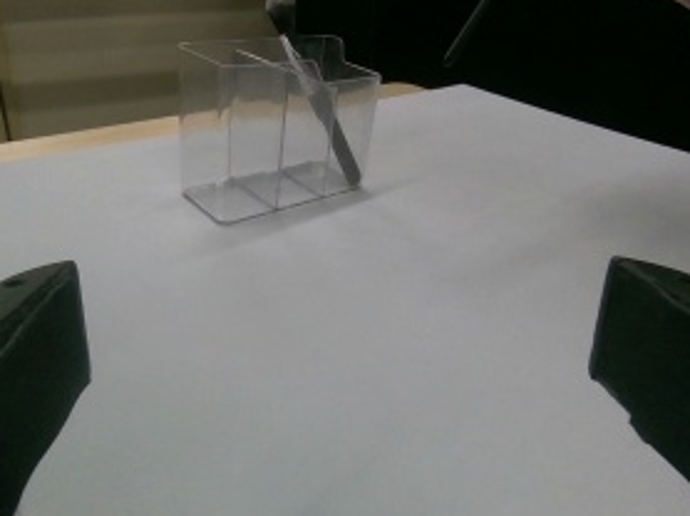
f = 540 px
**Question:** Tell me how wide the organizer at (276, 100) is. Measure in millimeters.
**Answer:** 131

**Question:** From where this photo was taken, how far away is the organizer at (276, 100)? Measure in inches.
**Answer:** 12.6

